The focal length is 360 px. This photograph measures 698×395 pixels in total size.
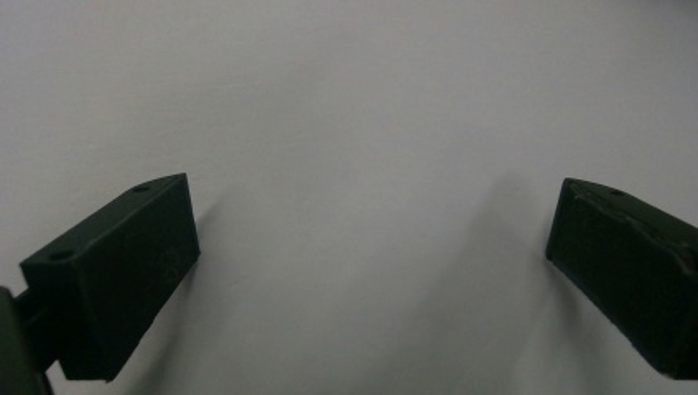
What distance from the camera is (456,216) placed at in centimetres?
10.7

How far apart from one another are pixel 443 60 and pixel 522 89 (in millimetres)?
30

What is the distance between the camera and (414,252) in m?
0.10

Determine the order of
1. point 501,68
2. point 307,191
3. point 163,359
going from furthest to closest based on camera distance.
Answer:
1. point 501,68
2. point 307,191
3. point 163,359

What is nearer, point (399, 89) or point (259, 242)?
point (259, 242)

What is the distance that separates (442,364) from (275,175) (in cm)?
6.9

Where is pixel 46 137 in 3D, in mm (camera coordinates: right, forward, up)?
(-92, 108, 18)

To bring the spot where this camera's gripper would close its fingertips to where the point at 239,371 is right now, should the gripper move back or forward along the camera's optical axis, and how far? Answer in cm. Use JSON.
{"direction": "back", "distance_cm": 2.2}

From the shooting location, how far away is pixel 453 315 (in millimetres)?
95

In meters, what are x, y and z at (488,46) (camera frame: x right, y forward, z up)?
(0.052, 0.134, 0.057)

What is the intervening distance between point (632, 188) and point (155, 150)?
0.15 metres

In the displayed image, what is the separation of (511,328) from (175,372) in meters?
0.09

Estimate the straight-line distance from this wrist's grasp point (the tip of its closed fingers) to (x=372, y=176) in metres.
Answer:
0.004

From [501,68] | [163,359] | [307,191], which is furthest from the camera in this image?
[501,68]

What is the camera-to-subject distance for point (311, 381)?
0.09m

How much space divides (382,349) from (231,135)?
0.08m

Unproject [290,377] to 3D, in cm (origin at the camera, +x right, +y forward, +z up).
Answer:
(-1.4, 8.6, -4.4)

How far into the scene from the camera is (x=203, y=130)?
0.11 metres

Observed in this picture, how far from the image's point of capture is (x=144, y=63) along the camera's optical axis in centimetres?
12.1

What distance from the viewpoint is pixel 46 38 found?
0.12 metres

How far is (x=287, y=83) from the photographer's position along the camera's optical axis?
122 mm

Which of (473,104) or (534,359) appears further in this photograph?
(473,104)

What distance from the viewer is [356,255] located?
0.328 ft

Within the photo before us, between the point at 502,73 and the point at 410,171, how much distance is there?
56mm

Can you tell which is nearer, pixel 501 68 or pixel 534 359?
pixel 534 359

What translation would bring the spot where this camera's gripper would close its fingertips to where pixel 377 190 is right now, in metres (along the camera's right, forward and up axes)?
(0.004, 0.001, -0.002)

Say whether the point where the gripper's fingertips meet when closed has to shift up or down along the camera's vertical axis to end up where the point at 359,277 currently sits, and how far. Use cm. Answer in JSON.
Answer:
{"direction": "down", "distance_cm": 2.6}
